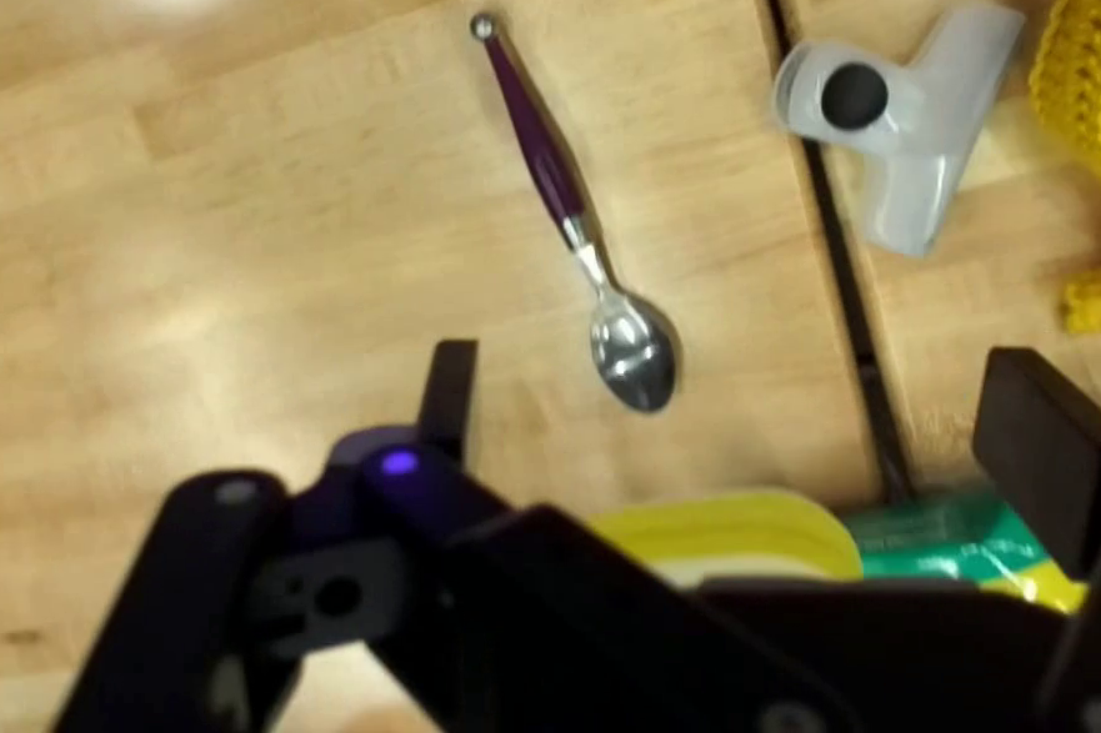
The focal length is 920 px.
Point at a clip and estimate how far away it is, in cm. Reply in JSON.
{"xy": [926, 126], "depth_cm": 30.6}
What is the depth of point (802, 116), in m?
0.317
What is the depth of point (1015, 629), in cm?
9.0
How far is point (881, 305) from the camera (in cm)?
34.4
